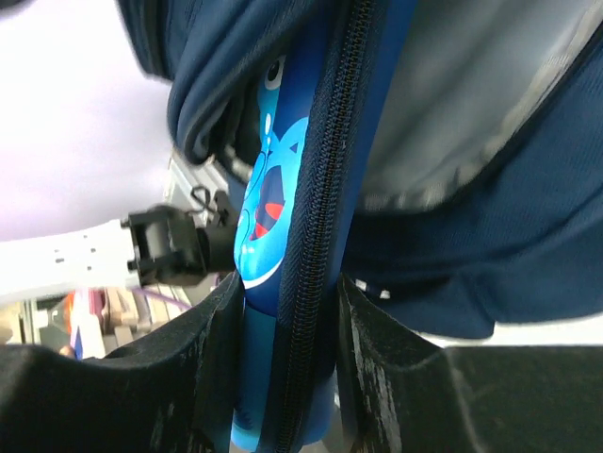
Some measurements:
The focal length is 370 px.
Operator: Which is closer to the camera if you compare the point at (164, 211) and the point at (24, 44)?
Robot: point at (164, 211)
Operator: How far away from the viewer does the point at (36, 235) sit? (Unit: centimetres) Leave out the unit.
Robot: 64.2
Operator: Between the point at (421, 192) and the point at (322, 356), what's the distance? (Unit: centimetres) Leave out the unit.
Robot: 8.9
